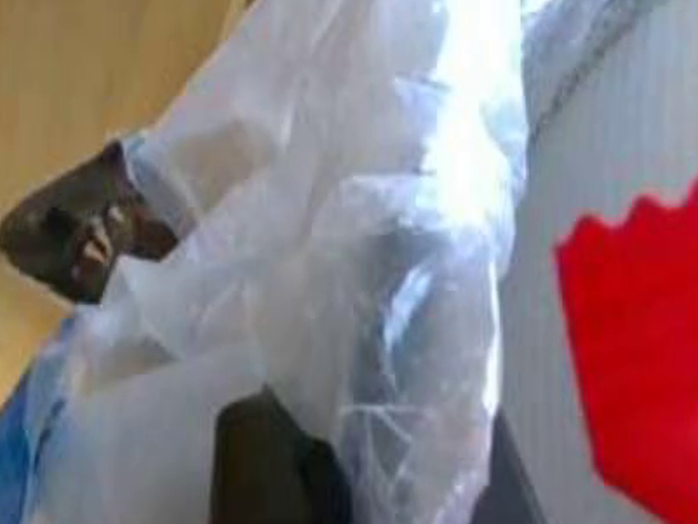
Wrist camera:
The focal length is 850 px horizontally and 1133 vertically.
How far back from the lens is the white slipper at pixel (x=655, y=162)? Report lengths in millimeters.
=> Close to 163 millimeters.
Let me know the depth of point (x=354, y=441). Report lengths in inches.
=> Around 4 inches.
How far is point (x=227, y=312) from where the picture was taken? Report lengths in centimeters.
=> Somewhere near 14 centimeters.
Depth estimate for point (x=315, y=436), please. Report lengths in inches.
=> Roughly 5 inches.
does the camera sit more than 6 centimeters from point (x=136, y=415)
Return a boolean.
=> true
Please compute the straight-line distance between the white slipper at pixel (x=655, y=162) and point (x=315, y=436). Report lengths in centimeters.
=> It's about 8 centimeters.
